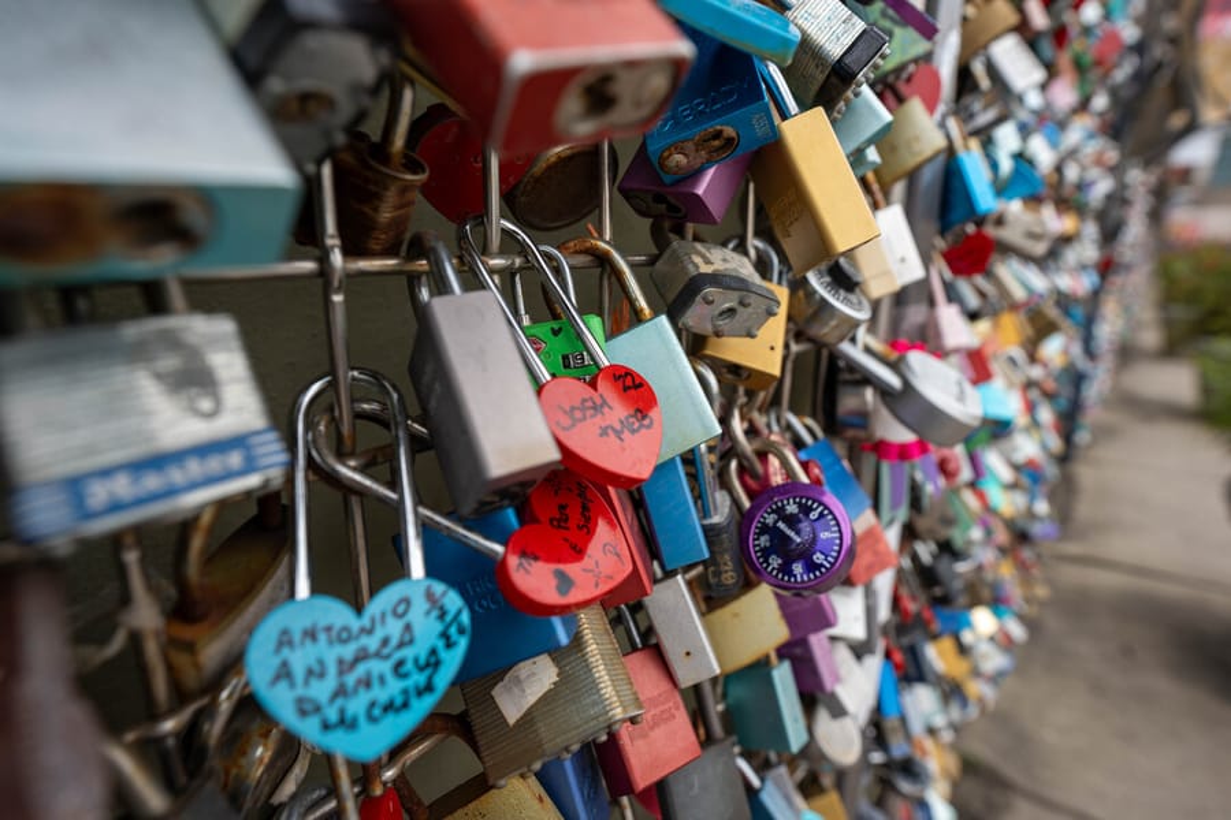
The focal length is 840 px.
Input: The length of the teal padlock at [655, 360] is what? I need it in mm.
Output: 55 mm.
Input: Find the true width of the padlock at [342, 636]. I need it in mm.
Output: 36 mm.
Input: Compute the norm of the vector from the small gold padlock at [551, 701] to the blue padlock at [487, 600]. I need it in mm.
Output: 31 mm.
